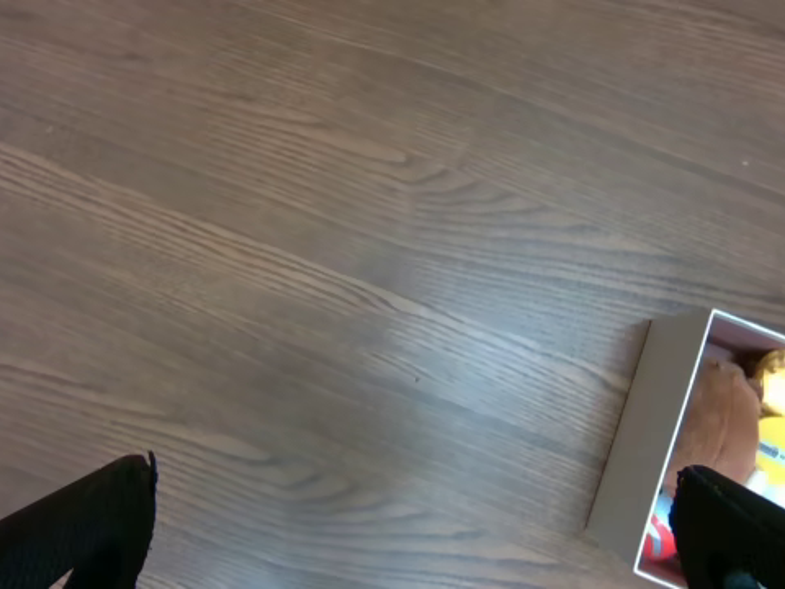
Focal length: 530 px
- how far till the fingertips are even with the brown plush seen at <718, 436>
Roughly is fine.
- 23 cm
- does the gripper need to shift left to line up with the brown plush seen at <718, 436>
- No
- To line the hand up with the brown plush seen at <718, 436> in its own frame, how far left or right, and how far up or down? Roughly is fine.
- 22 cm right; 18 cm down
